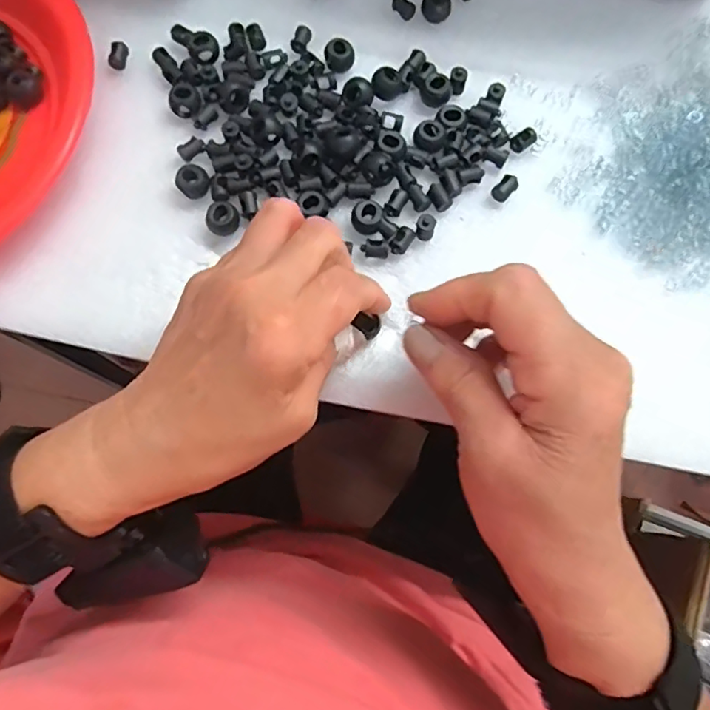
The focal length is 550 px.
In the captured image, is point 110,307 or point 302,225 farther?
point 110,307

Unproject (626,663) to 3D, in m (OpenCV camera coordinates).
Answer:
(0.099, 0.113, 0.199)

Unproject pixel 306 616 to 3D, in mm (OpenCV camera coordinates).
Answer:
(-27, 147, 307)

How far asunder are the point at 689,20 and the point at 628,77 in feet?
0.182

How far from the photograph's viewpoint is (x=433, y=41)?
0.327 m

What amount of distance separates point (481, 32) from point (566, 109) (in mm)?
72

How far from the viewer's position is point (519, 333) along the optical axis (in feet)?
0.617

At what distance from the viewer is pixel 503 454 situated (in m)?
0.184

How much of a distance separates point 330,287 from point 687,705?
207 millimetres

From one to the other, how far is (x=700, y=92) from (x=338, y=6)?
21.6cm

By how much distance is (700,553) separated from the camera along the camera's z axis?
16.87 inches

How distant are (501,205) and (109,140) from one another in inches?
8.76

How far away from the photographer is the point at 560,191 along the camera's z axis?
0.298m

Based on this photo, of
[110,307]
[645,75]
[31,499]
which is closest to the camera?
[31,499]

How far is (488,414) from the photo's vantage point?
0.195m

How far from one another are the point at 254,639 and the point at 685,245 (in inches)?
11.71

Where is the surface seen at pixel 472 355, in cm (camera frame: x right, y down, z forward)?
(4.7, 0.0, 21.6)

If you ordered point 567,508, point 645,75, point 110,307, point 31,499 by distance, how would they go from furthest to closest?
point 645,75, point 110,307, point 31,499, point 567,508

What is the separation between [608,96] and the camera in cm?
31.2

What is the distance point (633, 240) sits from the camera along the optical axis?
289mm

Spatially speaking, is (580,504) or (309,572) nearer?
(580,504)

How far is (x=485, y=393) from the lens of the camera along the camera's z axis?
201 mm

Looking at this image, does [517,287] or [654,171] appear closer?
[517,287]
